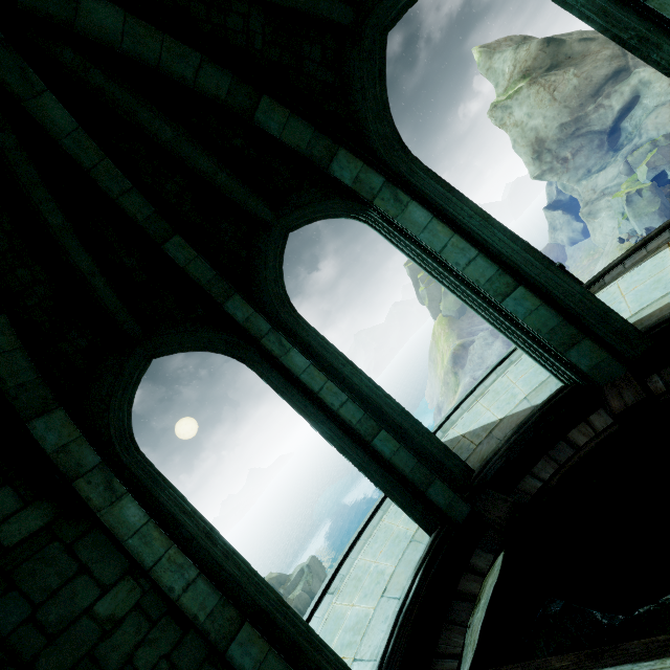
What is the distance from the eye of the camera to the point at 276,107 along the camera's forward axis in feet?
16.1

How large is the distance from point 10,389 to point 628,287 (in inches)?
393

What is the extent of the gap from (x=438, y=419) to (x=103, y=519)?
56.4 meters

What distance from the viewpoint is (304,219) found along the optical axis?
20.9ft

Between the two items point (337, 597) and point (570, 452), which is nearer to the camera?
point (570, 452)

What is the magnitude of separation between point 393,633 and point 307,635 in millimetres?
1246

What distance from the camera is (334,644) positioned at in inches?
231

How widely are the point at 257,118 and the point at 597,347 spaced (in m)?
6.04

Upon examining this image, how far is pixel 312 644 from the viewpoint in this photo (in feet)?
14.5

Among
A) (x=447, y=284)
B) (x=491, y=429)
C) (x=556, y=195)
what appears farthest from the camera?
(x=556, y=195)

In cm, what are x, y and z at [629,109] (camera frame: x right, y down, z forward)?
(2947, -2256, 3350)

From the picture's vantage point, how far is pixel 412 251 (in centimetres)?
596

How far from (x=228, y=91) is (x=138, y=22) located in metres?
1.15

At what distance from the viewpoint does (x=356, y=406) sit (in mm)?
5852

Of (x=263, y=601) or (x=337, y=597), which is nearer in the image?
(x=263, y=601)

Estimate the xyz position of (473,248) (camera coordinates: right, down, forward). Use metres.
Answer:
(2.14, -1.33, 5.17)

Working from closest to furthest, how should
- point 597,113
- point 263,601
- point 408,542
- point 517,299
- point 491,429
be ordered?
point 263,601 → point 517,299 → point 408,542 → point 491,429 → point 597,113

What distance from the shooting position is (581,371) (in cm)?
516

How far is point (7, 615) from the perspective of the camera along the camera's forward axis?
315cm

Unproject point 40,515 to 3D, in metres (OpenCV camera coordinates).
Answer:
(-3.30, 2.02, 3.75)

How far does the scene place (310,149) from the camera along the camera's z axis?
5.24m

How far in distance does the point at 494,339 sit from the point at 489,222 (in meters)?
50.9

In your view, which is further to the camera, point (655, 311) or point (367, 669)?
point (655, 311)
